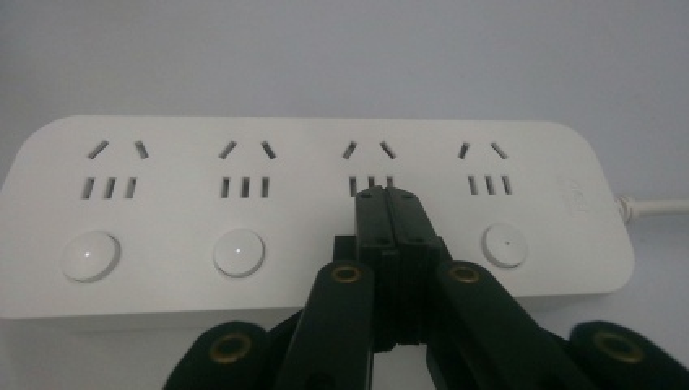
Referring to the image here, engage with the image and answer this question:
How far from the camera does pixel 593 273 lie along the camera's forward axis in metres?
0.11

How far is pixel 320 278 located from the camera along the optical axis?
0.07 m

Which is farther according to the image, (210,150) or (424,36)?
(424,36)

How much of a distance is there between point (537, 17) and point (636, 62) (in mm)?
62

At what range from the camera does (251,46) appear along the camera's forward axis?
184 millimetres

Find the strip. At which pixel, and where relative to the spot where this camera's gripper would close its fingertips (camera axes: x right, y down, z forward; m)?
(244, 215), offset (-0.040, 0.000, 0.000)

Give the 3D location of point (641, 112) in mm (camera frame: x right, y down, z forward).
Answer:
(160, -44, 189)

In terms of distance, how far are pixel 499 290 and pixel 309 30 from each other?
0.573ft

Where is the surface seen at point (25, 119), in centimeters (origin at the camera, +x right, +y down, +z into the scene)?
(-14.0, -3.3, 15.4)

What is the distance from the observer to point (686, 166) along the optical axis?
176mm

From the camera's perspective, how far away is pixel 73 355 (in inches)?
4.63

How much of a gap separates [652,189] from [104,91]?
264 millimetres

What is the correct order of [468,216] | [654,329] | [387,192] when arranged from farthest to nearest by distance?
1. [654,329]
2. [468,216]
3. [387,192]

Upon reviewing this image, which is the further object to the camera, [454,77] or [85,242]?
[454,77]

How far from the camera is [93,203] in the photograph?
109mm

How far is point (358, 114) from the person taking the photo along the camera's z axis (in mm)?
171

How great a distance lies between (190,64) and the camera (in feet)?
0.58

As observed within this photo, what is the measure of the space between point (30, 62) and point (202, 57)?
7.9 centimetres
